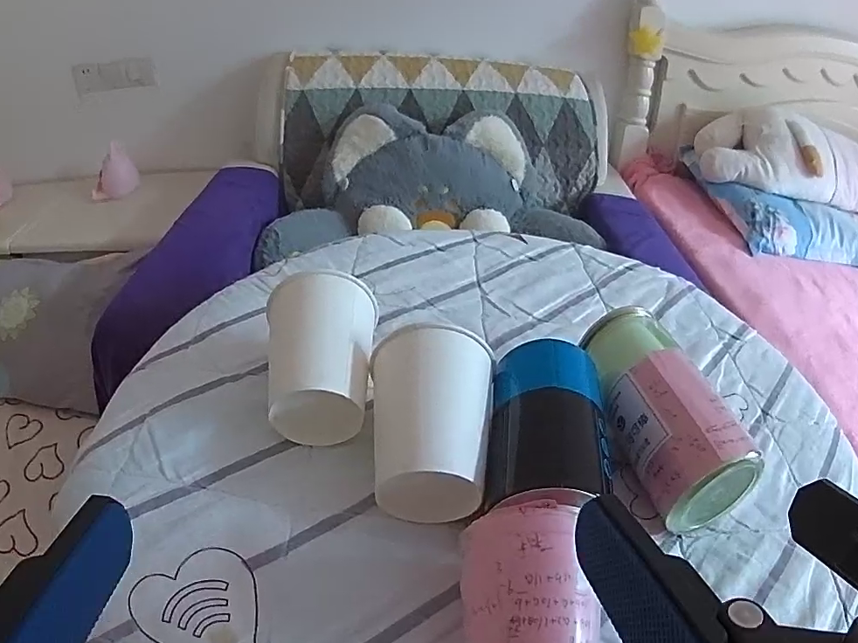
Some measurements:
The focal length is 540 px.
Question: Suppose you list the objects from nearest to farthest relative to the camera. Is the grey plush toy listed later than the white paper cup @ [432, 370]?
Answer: Yes

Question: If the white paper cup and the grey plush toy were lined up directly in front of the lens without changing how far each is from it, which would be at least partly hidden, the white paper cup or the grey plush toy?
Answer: The grey plush toy

